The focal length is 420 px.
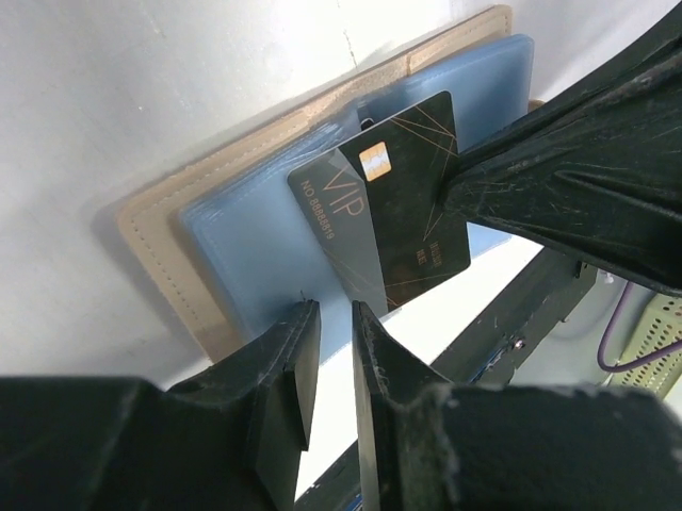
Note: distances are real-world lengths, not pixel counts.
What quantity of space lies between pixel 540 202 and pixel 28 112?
136 millimetres

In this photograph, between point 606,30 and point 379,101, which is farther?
point 606,30

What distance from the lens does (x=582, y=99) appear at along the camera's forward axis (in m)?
0.125

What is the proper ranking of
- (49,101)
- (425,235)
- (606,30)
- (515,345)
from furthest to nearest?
(515,345) > (606,30) > (425,235) > (49,101)

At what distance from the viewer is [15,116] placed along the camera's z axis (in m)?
0.083

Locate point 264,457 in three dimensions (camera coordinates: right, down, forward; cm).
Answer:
(-1.2, 3.0, 6.4)

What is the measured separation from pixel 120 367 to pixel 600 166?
5.99 inches

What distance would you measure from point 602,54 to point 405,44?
0.497ft

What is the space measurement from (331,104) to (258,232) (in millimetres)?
46

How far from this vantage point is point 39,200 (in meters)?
0.092

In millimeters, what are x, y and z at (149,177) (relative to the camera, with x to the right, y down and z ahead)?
(-49, -21, 105)

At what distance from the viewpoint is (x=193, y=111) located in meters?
0.104

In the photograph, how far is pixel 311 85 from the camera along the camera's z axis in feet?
0.401

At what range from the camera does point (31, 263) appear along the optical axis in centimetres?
9.6

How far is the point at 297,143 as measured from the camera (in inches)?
4.88

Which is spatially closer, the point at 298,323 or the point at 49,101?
the point at 49,101

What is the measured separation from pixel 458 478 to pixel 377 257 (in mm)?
126

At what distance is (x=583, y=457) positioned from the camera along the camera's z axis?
0.098 ft

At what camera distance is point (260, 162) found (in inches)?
4.72

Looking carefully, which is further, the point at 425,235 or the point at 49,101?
the point at 425,235

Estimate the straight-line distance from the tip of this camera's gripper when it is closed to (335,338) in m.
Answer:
0.024

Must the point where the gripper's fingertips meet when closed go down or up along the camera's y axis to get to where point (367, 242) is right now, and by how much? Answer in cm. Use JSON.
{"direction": "up", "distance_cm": 2.2}

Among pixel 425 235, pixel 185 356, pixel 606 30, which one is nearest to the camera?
pixel 185 356

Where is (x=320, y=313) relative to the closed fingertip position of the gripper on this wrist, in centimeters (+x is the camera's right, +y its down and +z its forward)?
(-0.5, 0.3, 0.3)

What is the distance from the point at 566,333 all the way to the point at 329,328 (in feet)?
1.144

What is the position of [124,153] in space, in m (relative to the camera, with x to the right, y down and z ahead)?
(-0.053, -0.025, 0.098)

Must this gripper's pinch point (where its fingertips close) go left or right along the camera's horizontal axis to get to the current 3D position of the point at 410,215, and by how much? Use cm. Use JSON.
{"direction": "right", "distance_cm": 2.8}
